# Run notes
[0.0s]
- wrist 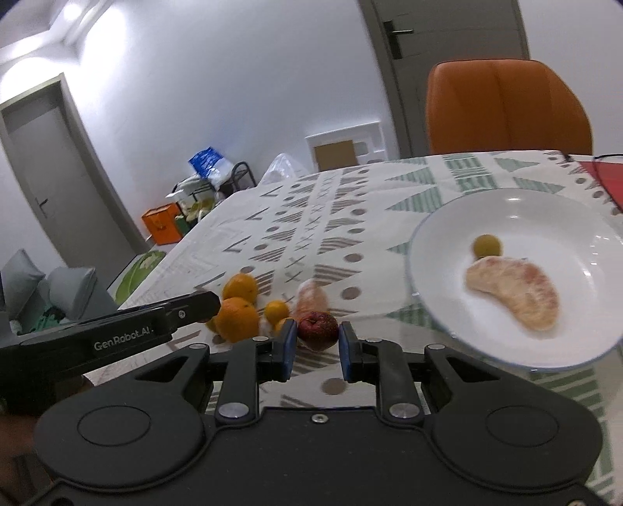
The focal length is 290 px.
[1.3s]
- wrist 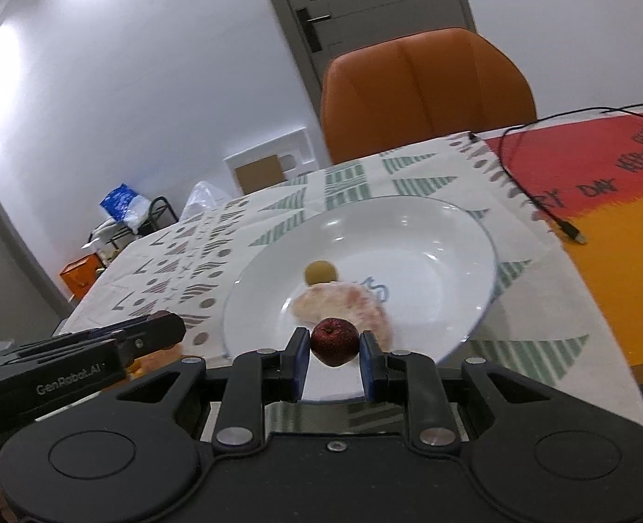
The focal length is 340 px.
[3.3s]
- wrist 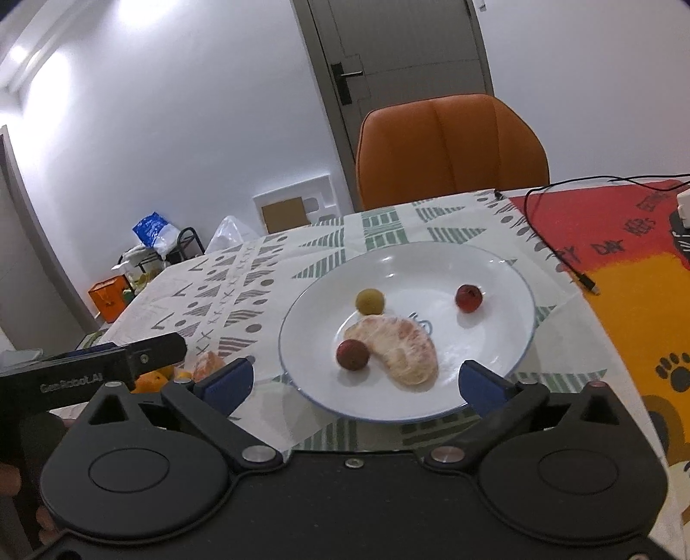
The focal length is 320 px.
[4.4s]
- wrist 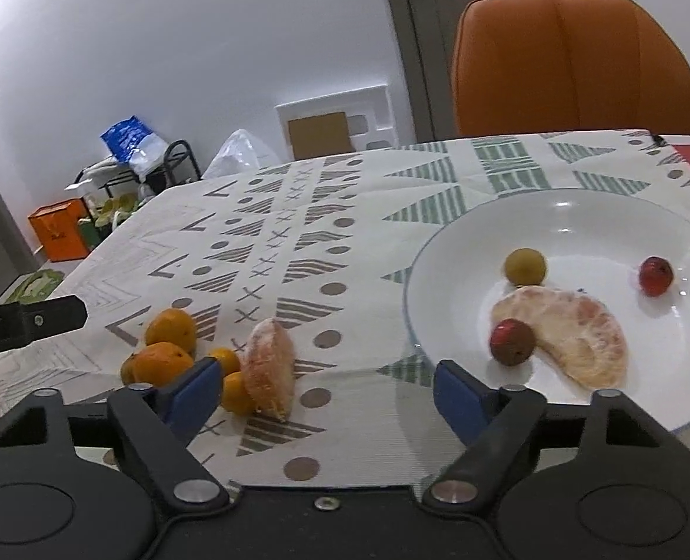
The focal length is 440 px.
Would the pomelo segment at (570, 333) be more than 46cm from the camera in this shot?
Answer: Nope.
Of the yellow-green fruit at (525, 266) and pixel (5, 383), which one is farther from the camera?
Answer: Pixel (5, 383).
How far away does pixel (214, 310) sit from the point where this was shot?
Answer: 32.1cm.
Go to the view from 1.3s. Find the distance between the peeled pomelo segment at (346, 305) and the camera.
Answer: 24.4cm.
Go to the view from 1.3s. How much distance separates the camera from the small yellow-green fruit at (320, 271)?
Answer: 28.5cm.
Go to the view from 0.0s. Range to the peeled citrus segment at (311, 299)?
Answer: 22.7cm.
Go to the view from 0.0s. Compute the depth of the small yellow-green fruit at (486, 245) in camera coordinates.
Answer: 22.4cm.
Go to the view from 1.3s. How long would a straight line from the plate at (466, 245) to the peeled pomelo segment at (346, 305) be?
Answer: 9.8cm.
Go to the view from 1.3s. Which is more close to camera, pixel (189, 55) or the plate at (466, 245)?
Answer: The plate at (466, 245).
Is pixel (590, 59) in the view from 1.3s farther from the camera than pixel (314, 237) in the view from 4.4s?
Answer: Yep.
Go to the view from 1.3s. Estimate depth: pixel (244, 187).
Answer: 177.8cm.
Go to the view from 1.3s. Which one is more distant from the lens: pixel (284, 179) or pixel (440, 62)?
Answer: Pixel (284, 179).
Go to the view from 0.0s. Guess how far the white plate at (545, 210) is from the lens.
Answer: 22.2cm.
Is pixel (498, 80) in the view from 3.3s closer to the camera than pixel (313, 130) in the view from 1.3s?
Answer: Yep.
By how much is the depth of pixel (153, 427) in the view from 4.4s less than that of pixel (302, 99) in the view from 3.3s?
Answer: 136.7cm.
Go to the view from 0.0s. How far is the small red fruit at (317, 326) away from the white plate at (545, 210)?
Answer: 25.5cm.
